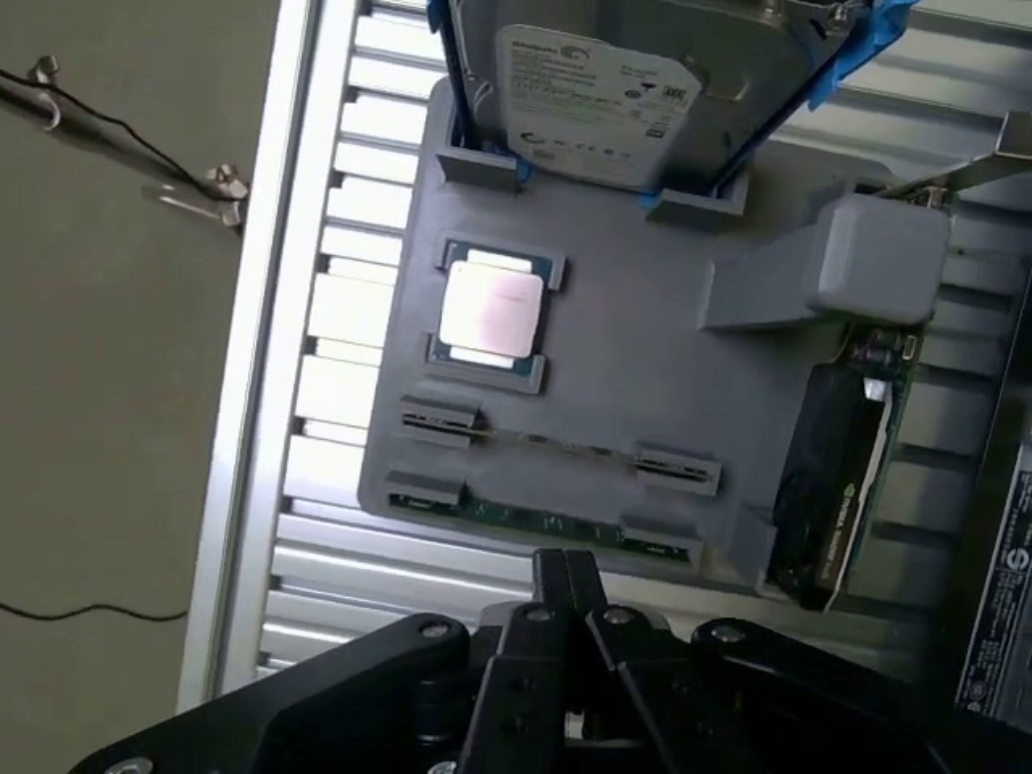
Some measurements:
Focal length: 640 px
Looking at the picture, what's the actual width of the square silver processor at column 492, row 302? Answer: 0.04 m
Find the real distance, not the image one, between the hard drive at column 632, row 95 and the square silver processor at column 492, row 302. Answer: 0.11 m
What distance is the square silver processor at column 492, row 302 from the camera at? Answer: 0.28 m
